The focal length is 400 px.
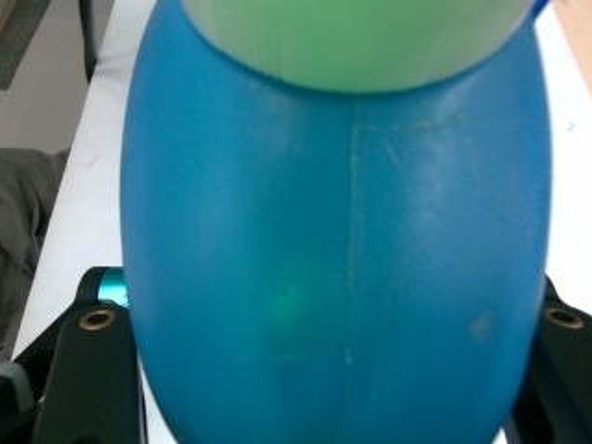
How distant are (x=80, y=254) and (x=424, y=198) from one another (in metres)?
0.324

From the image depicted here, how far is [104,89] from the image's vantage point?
387mm

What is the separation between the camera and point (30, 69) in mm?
1258

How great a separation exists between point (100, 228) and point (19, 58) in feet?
4.449

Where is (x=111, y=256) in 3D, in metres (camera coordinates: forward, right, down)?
(0.311, -0.148, 0.028)

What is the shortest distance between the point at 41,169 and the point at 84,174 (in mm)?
87

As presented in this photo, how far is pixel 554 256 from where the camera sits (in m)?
0.343

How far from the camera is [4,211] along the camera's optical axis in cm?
34.5

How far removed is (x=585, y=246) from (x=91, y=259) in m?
0.401

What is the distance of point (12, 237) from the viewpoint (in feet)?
1.146

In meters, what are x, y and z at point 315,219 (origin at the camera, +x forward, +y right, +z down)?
(0.046, 0.002, 0.000)

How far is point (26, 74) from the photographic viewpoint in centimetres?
124.6

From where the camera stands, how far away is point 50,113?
1.179 metres

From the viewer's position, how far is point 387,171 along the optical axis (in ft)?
0.152

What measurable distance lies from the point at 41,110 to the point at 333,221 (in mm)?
1434

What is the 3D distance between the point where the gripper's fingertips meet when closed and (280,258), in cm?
6.6

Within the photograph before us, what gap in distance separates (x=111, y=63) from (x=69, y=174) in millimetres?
138

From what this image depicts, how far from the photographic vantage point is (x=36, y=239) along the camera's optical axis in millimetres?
357

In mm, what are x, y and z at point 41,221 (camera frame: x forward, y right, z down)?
(370, -248, -1)

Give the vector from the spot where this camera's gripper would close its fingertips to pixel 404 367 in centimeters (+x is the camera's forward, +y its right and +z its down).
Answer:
(-6.3, 1.4, 1.1)
